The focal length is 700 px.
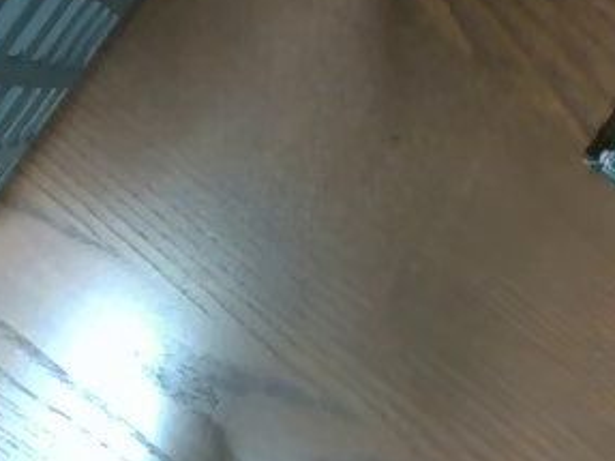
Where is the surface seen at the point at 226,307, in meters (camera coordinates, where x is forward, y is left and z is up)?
(0.352, 0.041, -0.039)

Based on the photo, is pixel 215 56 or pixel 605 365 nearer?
pixel 215 56

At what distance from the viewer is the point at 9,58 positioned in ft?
0.707

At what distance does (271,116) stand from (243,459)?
177 mm

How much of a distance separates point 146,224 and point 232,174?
0.049 meters

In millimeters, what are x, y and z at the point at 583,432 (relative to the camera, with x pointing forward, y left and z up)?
(365, -147, -108)

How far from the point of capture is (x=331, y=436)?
0.361 meters

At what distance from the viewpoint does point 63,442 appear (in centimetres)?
35.7

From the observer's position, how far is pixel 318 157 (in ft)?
1.129

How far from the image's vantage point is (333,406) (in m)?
0.359

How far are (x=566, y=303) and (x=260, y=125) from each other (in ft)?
0.593

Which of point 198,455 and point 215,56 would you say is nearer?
point 215,56

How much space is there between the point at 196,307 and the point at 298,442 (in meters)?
0.089

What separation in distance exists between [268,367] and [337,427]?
48 mm

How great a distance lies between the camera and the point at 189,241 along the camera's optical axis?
347 mm

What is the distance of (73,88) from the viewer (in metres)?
0.337

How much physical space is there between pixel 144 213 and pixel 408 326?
144 millimetres

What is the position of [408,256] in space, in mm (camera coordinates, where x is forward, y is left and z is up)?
(351, -51, -13)

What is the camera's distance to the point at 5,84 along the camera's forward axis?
0.744ft

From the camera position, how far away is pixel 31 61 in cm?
23.7
